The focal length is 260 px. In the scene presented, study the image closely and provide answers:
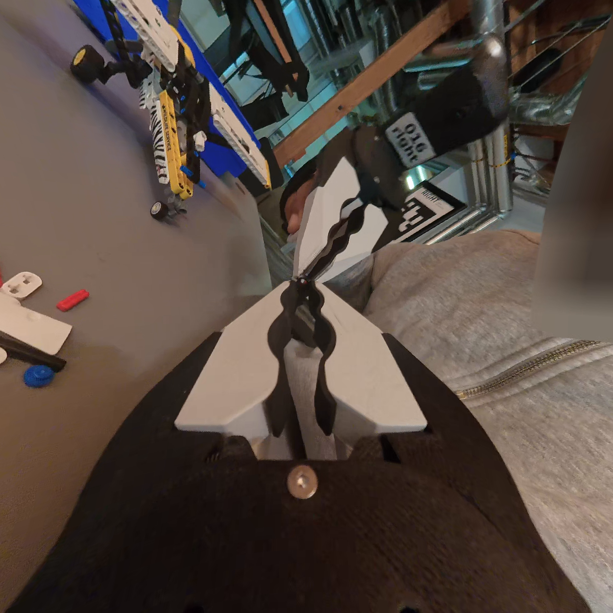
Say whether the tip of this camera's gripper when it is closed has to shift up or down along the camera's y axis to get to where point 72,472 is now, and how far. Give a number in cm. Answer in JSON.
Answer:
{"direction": "down", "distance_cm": 7.1}

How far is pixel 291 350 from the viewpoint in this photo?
0.281 m

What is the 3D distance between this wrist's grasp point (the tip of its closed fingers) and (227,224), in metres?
0.277

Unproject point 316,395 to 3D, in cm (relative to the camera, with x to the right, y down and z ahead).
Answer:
(0.3, 2.8, 8.1)

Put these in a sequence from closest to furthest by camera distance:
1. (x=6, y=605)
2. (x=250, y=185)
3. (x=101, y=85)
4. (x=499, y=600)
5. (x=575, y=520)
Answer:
1. (x=499, y=600)
2. (x=6, y=605)
3. (x=575, y=520)
4. (x=101, y=85)
5. (x=250, y=185)

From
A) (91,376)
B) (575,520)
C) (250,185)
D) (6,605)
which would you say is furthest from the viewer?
(250,185)

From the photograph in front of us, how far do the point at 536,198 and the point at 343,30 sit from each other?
13.474 ft

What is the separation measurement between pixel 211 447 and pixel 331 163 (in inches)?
7.29

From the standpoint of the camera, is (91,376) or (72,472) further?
(91,376)

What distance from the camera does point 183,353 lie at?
0.162 metres

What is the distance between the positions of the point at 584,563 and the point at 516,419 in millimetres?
70

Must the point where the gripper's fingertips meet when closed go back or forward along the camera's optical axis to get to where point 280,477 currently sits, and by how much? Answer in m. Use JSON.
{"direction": "back", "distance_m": 0.102}

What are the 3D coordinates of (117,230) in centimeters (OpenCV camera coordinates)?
(-12.8, -5.2, 17.5)

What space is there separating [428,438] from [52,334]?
0.135 metres

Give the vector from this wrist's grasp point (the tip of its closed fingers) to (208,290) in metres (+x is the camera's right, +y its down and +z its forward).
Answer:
(-0.089, 0.000, 0.078)

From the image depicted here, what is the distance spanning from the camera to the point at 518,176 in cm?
285.8

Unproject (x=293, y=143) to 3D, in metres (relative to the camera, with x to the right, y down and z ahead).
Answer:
(-0.128, -1.654, 2.605)

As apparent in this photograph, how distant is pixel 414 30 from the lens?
7.433ft

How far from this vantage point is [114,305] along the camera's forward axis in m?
0.140

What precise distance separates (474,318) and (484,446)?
209mm

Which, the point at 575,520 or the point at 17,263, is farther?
the point at 575,520

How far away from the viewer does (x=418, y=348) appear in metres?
0.249

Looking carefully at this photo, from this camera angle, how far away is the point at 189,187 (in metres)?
0.221

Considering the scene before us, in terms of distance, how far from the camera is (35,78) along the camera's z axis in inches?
7.57

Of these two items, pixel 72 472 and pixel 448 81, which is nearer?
pixel 72 472

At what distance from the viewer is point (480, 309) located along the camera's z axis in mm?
239

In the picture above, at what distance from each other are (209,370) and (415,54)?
3413 mm
